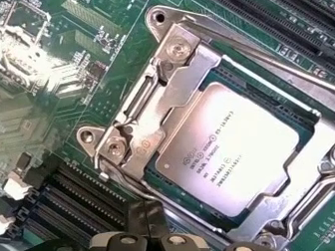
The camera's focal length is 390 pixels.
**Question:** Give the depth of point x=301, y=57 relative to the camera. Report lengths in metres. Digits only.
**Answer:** 0.143

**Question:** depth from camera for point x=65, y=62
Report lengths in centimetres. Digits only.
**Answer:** 15.4

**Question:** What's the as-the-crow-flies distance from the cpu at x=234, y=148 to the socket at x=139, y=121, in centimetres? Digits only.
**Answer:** 3.7

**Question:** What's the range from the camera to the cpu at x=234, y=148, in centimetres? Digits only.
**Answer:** 14.9

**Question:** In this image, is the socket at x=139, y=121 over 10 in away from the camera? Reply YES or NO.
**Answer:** NO

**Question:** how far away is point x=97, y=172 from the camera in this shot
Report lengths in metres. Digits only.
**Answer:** 0.165

